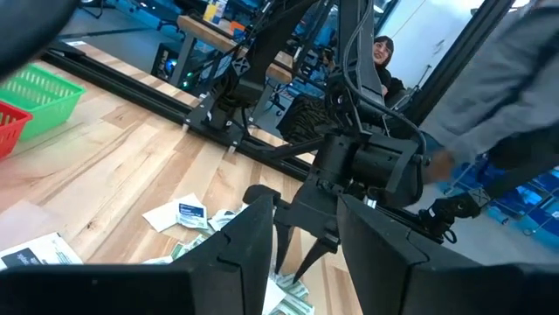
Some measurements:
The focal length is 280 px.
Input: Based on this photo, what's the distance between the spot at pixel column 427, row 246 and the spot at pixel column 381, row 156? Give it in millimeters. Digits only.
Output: 268
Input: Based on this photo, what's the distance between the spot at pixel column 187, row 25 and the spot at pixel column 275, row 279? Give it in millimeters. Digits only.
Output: 1695
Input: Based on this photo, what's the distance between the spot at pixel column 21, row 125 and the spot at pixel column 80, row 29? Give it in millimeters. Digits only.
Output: 3427
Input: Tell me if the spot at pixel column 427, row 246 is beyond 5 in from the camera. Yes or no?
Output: No
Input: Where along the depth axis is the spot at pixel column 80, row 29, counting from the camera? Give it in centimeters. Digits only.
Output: 292.2
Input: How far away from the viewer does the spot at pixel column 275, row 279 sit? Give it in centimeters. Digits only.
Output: 38.2
